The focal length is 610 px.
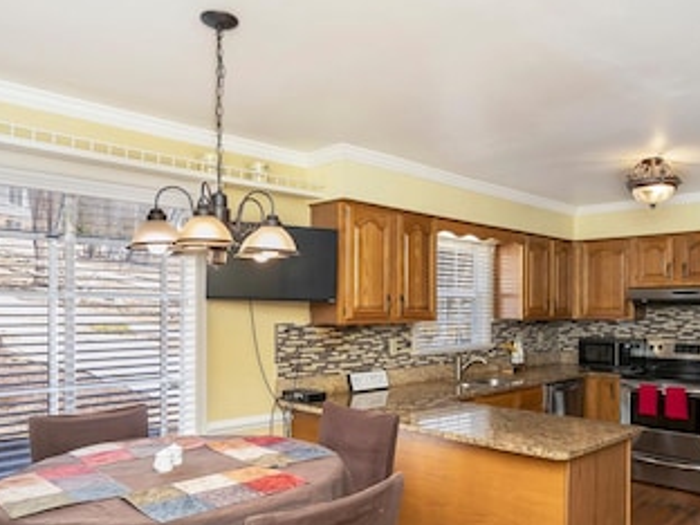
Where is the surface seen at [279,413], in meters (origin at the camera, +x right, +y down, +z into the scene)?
(-0.43, 0.95, 3.72)

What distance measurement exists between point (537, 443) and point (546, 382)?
2414mm

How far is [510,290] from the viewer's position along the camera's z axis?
203 inches

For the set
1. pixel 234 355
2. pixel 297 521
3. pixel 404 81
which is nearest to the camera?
pixel 297 521

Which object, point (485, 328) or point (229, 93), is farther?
point (485, 328)

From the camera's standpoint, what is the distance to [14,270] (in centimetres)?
300

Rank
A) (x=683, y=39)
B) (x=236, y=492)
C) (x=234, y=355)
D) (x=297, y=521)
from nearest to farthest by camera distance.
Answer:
(x=297, y=521) < (x=236, y=492) < (x=683, y=39) < (x=234, y=355)

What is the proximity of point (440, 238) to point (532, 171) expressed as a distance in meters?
0.89

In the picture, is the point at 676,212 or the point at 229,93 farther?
the point at 676,212

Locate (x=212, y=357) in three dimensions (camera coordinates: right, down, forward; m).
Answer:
(-0.77, 0.56, 3.50)

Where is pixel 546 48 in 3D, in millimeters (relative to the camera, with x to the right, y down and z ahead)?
(765, -806, 2389)

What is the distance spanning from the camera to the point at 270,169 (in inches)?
151

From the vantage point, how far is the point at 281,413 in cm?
372

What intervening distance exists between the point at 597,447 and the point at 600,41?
1575 mm

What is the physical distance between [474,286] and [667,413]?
6.10 feet

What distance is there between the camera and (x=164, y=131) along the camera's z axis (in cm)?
341

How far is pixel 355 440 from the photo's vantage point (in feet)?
8.75

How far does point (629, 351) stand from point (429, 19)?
4321mm

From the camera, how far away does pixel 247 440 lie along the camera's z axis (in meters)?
2.59

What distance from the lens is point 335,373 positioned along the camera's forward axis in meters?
4.06

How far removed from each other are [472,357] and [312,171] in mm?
2090

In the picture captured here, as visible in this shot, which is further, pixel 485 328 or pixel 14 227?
pixel 485 328

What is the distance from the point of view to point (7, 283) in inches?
117
